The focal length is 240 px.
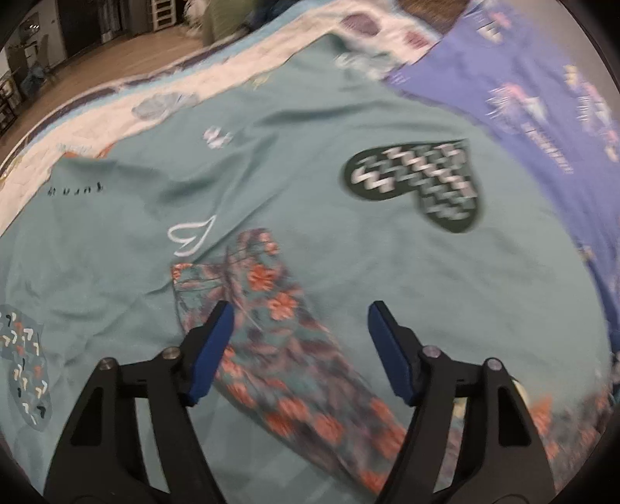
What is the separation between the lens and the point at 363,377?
0.361 ft

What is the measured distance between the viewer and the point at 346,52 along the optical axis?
34.8 cm

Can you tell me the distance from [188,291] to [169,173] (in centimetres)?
12.1

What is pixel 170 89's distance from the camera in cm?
28.4

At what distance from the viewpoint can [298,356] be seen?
12.0 centimetres

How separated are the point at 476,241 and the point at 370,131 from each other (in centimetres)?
15.8

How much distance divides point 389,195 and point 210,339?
0.547 feet

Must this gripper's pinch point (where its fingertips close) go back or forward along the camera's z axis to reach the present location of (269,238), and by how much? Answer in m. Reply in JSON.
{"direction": "forward", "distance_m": 0.036}

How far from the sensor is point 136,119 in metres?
0.23

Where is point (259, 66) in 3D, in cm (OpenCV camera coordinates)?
(-7.2, -32.3, 33.6)

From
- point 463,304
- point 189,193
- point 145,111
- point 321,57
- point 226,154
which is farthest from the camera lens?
point 321,57

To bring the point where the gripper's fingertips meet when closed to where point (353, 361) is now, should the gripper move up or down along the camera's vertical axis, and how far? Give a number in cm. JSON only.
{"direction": "down", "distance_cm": 2.8}

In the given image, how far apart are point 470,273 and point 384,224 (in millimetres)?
75

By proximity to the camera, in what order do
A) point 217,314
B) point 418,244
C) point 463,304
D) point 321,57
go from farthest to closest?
point 321,57 → point 418,244 → point 463,304 → point 217,314

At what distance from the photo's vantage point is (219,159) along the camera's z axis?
208mm

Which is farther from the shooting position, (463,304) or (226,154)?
(226,154)

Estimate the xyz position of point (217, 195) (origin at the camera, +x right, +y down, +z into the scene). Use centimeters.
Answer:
(-6.9, -4.2, 18.8)

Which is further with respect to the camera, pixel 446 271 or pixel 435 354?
pixel 446 271

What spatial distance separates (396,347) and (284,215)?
0.13 meters

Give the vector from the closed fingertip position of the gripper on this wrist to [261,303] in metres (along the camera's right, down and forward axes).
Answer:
(-0.023, 0.000, 0.009)

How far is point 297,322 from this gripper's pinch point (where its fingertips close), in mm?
10

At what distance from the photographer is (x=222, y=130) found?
23.1 cm

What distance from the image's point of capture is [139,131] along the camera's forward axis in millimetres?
217

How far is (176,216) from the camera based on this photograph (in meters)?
0.17

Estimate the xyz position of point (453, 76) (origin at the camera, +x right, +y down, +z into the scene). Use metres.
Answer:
(0.348, -0.381, 0.350)

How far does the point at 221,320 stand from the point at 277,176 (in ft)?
0.46

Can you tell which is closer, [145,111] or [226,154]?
[226,154]
